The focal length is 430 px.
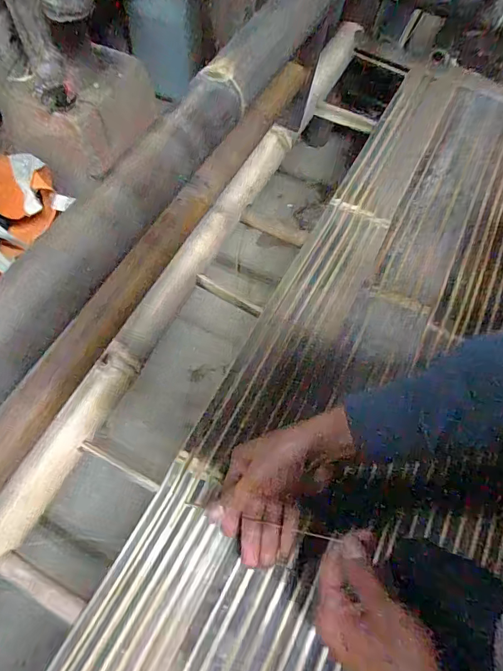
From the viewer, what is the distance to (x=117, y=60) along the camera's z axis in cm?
88.2

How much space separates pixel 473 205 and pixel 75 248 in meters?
0.64

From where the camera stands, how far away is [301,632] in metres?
0.47

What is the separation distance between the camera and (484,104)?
78.4 centimetres

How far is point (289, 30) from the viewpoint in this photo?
3.028 feet

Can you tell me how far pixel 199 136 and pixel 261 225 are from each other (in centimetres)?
27.7

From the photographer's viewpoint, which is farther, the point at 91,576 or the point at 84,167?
the point at 84,167

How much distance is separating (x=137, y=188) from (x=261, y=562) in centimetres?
38.3

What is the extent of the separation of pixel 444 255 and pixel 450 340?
0.15 m

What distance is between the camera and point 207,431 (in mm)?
527

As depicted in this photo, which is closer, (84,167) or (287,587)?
(287,587)

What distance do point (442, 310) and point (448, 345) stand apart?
0.05m

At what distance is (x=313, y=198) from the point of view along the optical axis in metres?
1.07

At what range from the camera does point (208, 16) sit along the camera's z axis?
87.5 centimetres

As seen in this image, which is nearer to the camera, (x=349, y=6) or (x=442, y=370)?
(x=442, y=370)

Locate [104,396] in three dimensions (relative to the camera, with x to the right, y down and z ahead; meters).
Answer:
(-0.185, 0.075, 0.532)

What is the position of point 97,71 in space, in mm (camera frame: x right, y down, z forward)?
(-329, -562, 847)

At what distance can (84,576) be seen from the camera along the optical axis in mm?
723

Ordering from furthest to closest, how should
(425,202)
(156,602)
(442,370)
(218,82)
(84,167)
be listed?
(84,167), (425,202), (442,370), (156,602), (218,82)

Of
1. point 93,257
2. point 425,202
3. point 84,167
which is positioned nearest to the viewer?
point 93,257

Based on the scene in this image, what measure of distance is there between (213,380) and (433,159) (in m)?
0.57

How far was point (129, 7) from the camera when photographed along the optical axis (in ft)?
3.01

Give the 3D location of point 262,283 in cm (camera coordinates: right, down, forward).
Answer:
(2.2, -11.9, 95.5)
